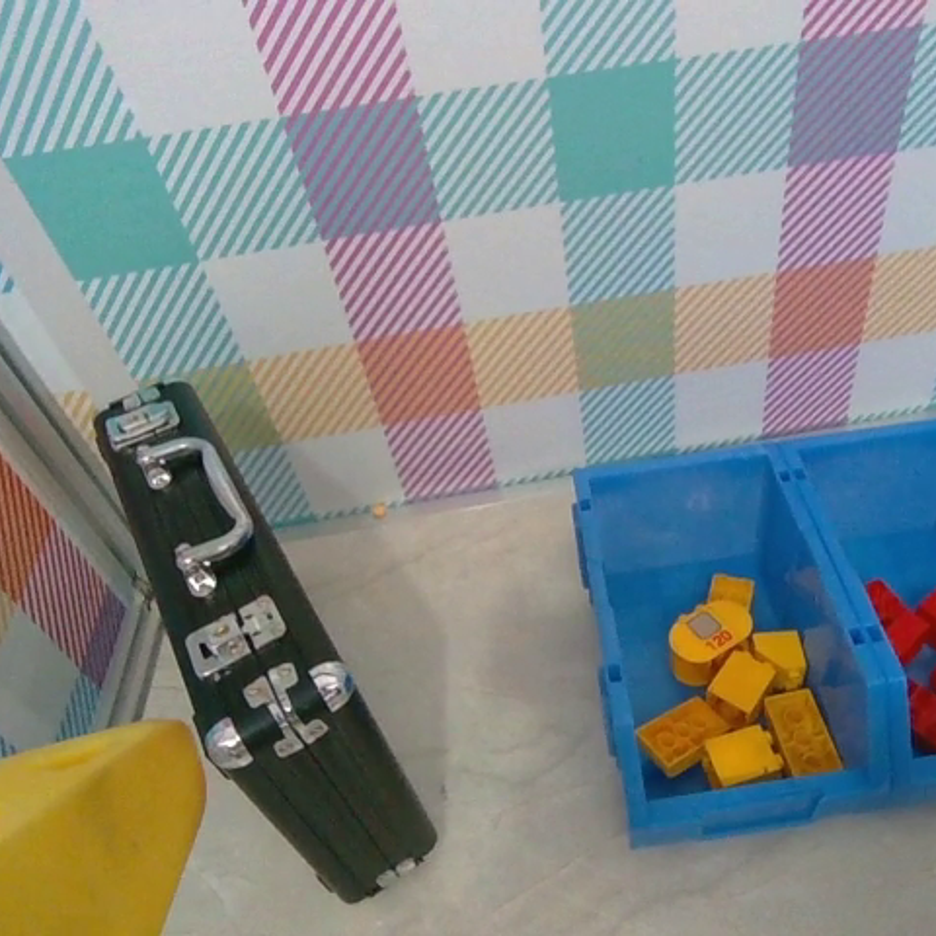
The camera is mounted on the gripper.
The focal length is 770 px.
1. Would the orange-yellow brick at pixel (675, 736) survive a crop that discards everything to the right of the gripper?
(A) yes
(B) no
B
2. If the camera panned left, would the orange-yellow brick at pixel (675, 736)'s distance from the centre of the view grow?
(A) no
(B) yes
B
